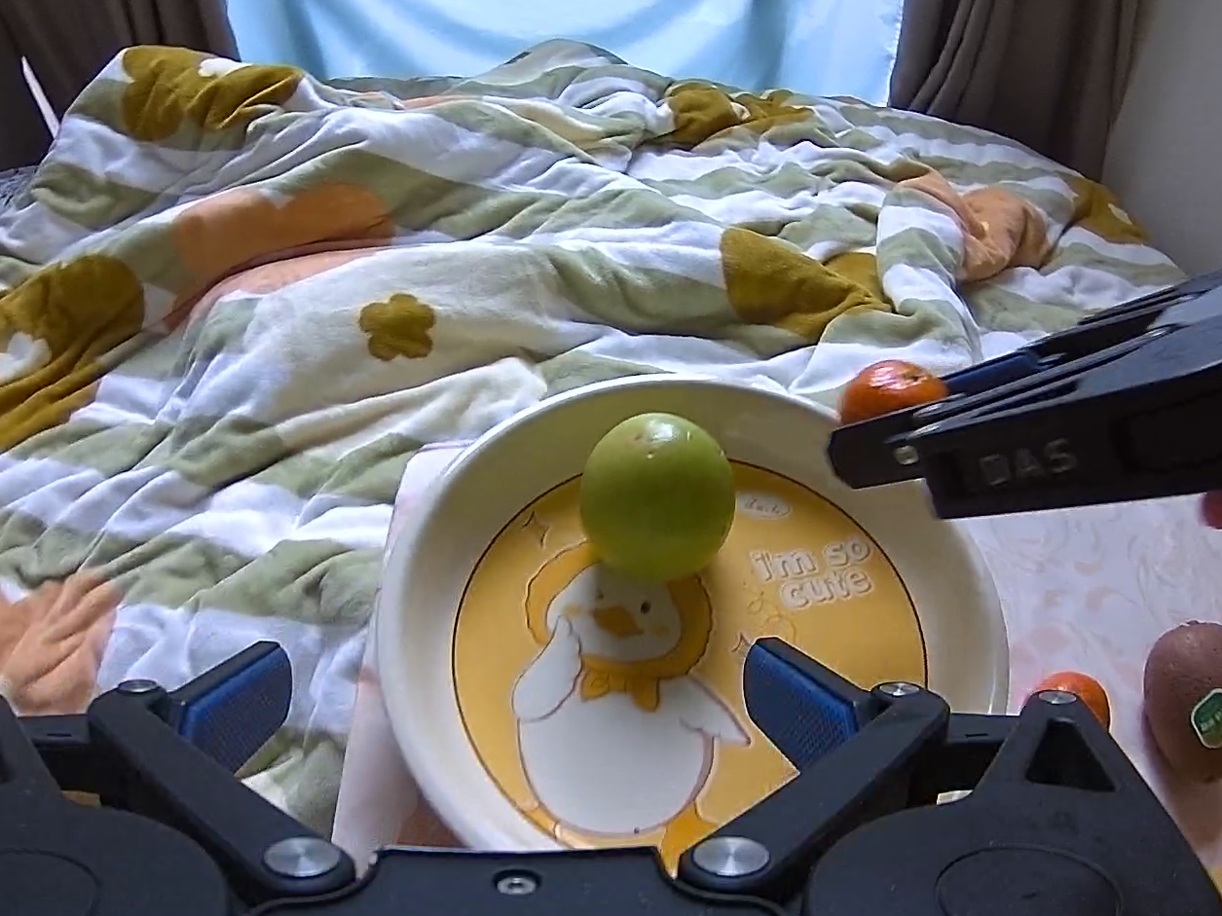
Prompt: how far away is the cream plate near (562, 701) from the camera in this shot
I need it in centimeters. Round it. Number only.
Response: 22

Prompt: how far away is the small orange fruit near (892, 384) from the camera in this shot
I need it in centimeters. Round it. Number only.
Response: 19

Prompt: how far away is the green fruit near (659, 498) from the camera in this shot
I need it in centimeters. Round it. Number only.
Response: 21

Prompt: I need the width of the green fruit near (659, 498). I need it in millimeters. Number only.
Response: 50

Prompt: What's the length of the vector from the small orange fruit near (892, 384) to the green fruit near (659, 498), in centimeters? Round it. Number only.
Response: 8

